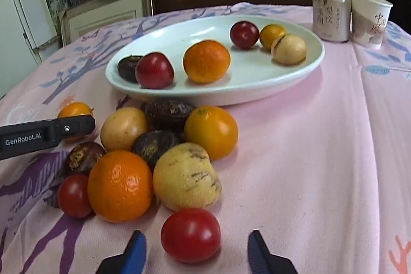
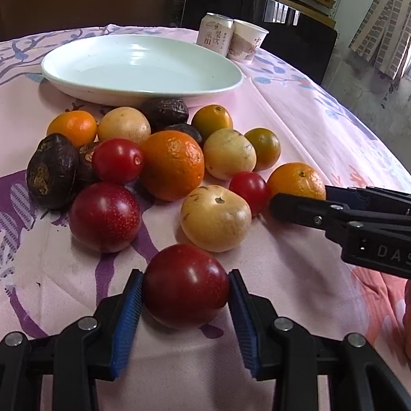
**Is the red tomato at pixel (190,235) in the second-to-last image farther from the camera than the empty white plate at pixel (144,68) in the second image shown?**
Nope

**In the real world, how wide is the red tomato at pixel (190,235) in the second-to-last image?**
3.2 cm

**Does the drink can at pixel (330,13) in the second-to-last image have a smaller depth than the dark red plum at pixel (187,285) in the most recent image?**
Nope

